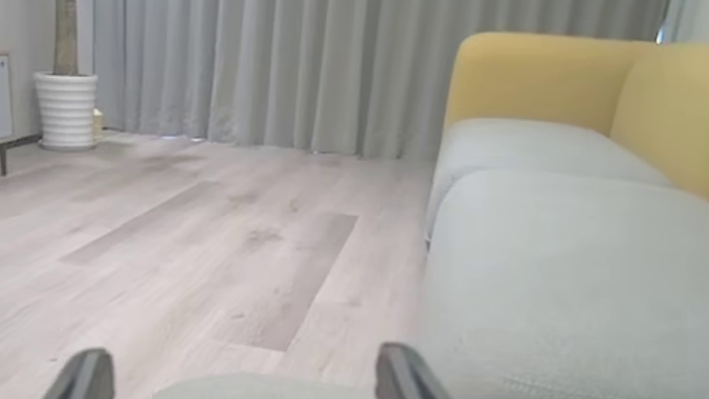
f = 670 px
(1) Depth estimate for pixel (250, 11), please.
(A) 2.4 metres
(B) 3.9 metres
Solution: B
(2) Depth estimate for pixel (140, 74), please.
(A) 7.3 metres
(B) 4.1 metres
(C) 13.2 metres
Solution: B
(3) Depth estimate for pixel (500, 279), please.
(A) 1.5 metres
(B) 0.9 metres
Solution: B
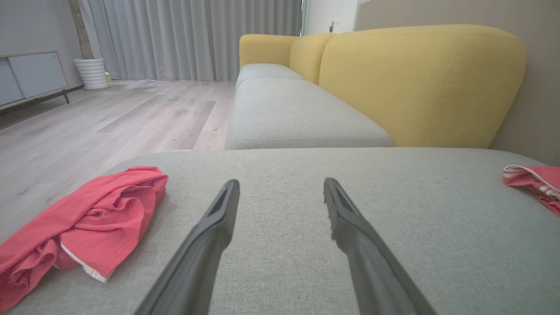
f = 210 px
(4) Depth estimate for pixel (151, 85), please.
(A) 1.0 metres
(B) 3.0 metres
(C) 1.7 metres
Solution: B
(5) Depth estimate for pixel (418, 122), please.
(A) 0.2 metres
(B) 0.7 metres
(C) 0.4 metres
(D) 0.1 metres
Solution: B
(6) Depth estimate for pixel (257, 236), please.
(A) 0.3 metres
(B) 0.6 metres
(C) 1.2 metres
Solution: A
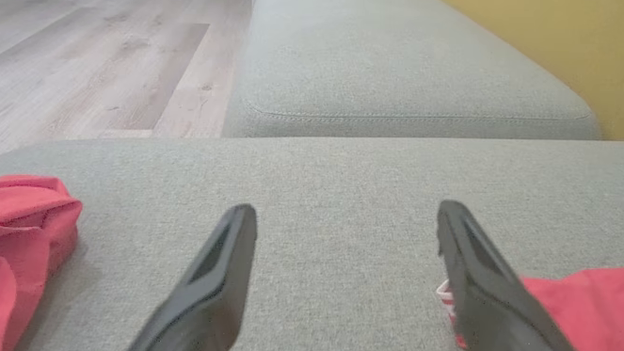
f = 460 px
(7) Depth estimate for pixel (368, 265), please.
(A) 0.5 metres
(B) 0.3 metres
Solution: B
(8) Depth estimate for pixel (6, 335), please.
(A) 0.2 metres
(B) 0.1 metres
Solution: A
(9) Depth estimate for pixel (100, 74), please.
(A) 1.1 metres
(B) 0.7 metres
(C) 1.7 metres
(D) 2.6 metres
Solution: C
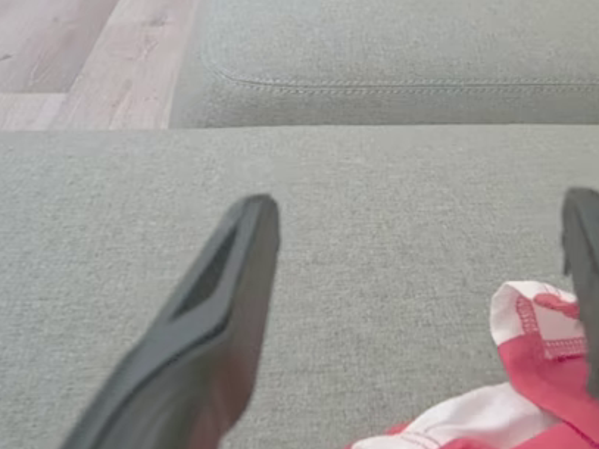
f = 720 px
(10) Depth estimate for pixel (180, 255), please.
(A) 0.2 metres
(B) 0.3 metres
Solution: B
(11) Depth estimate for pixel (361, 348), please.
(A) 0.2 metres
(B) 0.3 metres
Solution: B
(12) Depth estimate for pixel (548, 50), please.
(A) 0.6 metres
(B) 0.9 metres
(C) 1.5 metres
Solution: A
